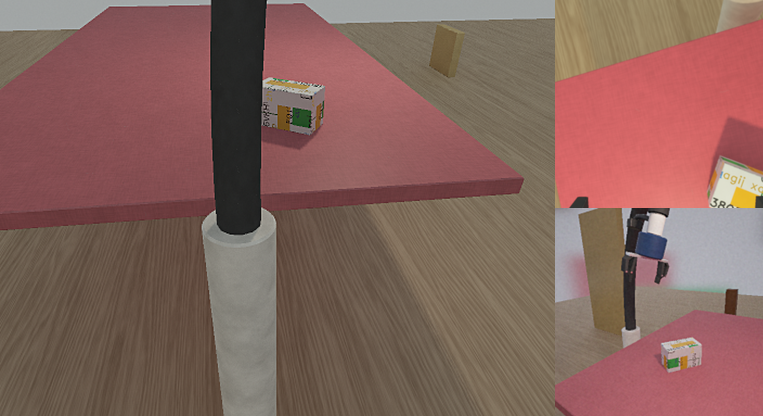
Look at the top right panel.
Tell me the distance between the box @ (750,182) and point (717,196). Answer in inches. 1.9
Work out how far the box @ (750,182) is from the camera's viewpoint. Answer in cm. 33.5
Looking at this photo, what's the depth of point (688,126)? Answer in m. 0.425
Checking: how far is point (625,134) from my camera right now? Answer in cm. 43.9
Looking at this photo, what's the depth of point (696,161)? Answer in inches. 16.5
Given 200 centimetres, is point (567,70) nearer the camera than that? Yes
